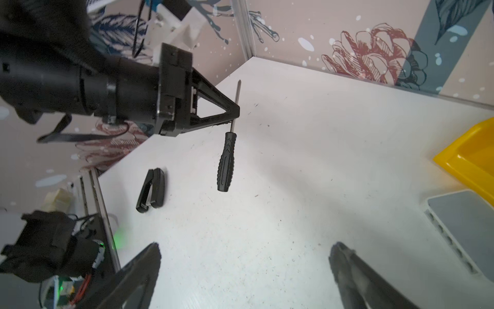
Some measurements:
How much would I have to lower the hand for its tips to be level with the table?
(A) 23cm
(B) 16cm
(A) 23cm
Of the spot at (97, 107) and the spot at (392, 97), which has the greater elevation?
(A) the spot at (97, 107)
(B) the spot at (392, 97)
(A) the spot at (97, 107)
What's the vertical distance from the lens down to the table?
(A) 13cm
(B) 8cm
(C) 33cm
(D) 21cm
(C) 33cm
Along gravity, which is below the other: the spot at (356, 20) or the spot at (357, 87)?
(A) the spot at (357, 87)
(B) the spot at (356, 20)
(A) the spot at (357, 87)
